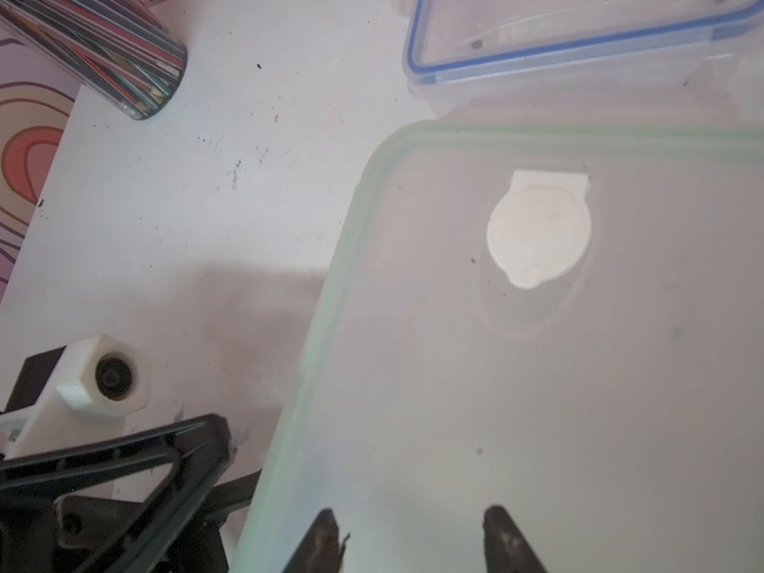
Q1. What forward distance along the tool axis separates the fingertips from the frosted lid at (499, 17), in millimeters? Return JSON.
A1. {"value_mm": 213}

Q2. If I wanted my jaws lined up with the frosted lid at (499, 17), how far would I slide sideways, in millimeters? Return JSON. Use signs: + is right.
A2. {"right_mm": 50}

